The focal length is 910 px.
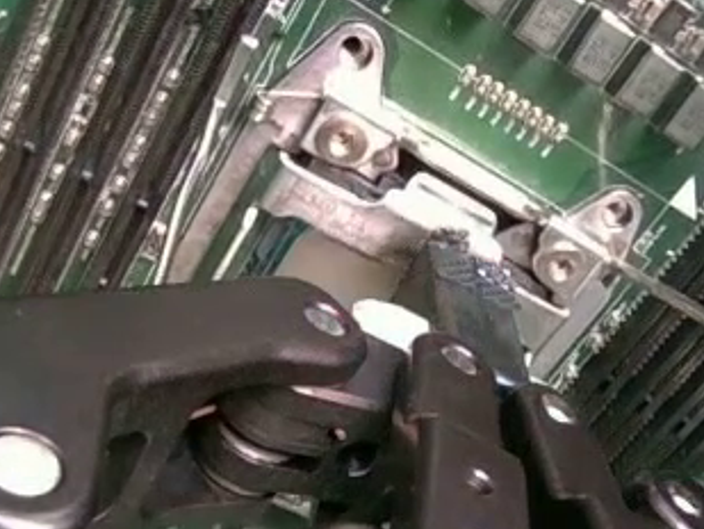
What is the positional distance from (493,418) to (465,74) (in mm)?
68

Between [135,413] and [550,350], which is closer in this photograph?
[135,413]

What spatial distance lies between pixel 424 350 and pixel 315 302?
0.016 meters

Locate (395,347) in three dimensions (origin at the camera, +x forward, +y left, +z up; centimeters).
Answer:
(12.5, -0.6, -1.2)

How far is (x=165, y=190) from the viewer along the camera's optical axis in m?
0.161

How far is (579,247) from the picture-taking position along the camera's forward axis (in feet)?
0.537

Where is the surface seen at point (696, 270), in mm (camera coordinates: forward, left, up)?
(171, -66, -1)

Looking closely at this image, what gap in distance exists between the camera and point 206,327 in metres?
0.098

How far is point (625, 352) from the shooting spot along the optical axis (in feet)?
0.585

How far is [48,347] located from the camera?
8.3cm

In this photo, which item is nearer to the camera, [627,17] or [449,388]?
[449,388]

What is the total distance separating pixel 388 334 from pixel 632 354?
71mm

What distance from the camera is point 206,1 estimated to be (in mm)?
148

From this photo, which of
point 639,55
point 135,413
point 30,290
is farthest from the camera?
point 30,290

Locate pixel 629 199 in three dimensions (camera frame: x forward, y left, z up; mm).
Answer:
(164, -50, 12)

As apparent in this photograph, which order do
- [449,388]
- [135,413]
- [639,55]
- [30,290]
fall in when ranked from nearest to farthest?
[135,413] < [449,388] < [639,55] < [30,290]

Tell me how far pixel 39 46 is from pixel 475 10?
7.0cm

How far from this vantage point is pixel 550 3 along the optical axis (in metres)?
0.144

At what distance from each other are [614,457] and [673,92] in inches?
3.12

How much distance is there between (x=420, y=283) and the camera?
152 mm

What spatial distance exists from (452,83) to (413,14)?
13mm

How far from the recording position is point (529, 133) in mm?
160

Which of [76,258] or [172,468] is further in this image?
[76,258]
